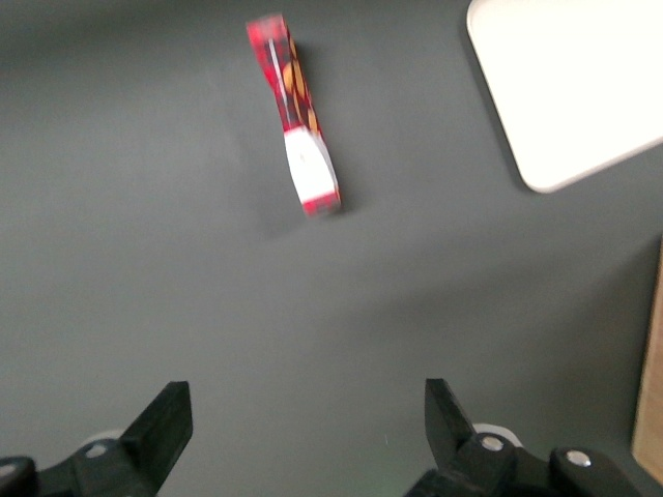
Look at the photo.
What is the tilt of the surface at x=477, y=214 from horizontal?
0°
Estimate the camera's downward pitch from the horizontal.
80°
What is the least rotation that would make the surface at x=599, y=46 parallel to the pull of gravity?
89°
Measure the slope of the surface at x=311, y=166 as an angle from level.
18°
